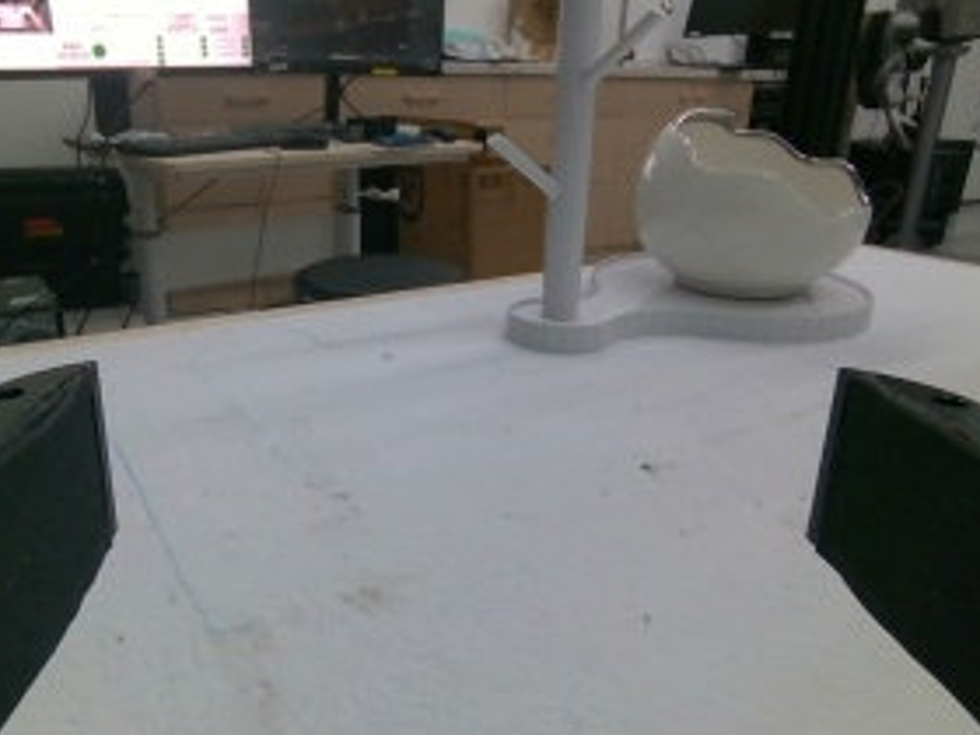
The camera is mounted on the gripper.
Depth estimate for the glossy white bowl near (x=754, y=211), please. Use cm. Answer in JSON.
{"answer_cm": 41.8}
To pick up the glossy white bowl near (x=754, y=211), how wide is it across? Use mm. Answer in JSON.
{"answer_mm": 119}
